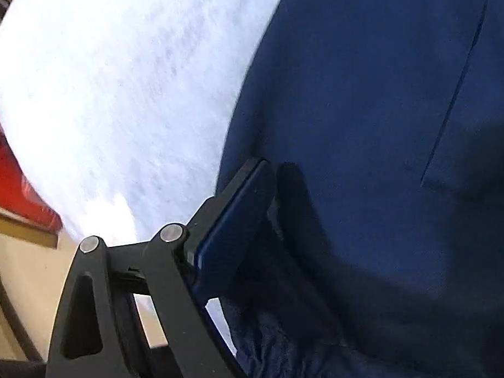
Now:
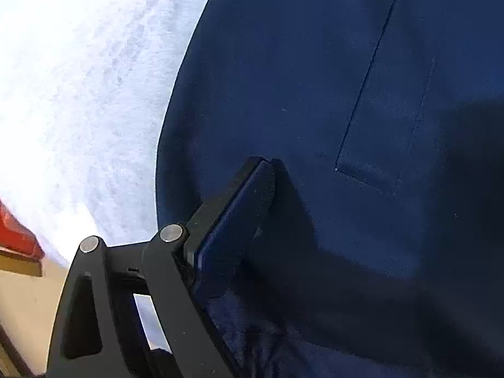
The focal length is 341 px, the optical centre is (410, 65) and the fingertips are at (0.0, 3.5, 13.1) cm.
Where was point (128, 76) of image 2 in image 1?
[183, 68]
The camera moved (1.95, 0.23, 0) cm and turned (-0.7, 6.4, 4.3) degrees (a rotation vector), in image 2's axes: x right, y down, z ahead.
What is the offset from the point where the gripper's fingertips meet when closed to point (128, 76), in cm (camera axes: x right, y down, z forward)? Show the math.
In image 1: (183, 68)
Lens distortion: too large to triangulate
Estimated depth ~ 14.7 cm
Right of the camera ~ -16.4 cm
Down from the camera ~ 0.6 cm
From the fingertips = (right, down, depth) - fingertips = (-16.4, 0.6, 14.7) - (0.0, 3.5, 13.1) = (-16.4, -2.9, 1.6) cm
Would the fingertips close on that exact spot? no
